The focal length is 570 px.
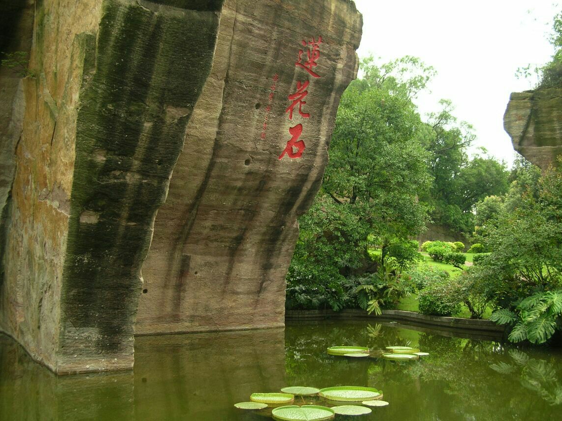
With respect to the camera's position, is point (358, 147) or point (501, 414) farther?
point (358, 147)

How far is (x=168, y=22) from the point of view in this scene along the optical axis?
16.9ft

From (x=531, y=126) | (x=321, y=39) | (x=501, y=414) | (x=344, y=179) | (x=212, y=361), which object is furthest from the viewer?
(x=531, y=126)

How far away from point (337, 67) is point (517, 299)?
4.74 m

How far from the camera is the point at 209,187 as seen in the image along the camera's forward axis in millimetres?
8297

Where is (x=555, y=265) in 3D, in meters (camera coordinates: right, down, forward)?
(4.15, 0.83, 8.57)

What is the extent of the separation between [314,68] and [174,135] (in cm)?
366

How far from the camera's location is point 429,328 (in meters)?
10.6

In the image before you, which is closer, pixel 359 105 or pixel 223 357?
pixel 223 357

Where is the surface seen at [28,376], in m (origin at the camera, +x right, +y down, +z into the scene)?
(-2.56, 1.69, 5.73)

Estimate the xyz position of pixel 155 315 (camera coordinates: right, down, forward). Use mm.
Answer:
(-1876, 1571, 8454)

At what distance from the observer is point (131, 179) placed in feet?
18.3

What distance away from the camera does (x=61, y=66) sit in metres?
5.79

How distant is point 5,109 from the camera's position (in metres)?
7.43

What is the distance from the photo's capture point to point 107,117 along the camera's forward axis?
5.25m

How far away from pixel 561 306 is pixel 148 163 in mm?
6064

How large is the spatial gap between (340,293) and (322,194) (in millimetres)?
2161

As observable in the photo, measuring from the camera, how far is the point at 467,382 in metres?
6.44

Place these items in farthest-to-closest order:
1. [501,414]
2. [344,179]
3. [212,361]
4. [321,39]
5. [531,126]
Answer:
1. [531,126]
2. [344,179]
3. [321,39]
4. [212,361]
5. [501,414]

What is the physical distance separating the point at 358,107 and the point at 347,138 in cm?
71

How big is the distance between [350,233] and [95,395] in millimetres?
7149

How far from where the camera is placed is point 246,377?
625 cm

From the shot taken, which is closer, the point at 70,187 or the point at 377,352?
the point at 70,187
